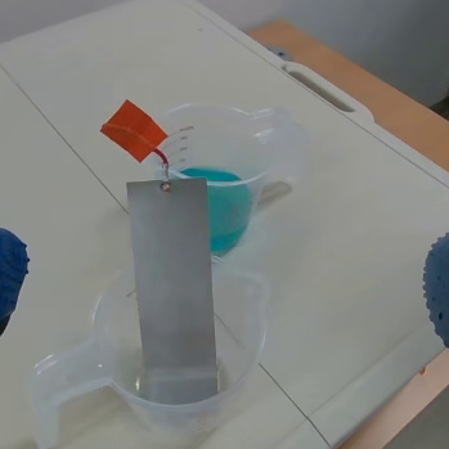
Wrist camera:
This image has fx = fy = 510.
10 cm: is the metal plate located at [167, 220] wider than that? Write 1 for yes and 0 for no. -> 0
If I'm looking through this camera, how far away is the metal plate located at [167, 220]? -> About 10.9 in.
